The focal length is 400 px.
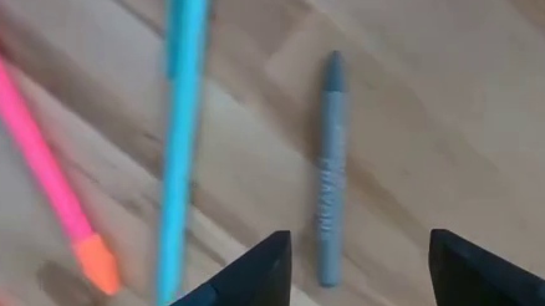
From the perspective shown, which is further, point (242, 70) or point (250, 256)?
point (242, 70)

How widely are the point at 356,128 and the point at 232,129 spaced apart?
0.047 meters

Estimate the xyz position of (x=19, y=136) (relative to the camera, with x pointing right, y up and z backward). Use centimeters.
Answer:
(-9.6, 0.6, -16.9)

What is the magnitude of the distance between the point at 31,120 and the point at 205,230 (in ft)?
0.263

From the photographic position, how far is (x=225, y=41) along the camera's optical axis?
154mm

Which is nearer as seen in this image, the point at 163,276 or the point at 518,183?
the point at 518,183

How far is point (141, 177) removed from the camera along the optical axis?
0.167 meters

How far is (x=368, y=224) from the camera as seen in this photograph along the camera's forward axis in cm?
15.4

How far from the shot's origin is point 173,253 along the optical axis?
165 mm

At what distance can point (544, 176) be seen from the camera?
0.139 meters

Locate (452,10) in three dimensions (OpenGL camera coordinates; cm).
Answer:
(6.4, 5.1, -13.8)

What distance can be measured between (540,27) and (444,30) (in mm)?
34

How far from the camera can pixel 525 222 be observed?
143 millimetres

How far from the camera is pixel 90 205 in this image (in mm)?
173

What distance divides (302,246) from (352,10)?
0.300ft

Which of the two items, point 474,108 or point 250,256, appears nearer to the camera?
point 250,256

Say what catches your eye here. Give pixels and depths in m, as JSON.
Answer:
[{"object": "teal pen", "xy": [181, 127], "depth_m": 0.156}, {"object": "pink pencil", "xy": [21, 127], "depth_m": 0.168}, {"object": "grey crayon", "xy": [329, 166], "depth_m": 0.152}]

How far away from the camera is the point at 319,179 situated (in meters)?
0.155
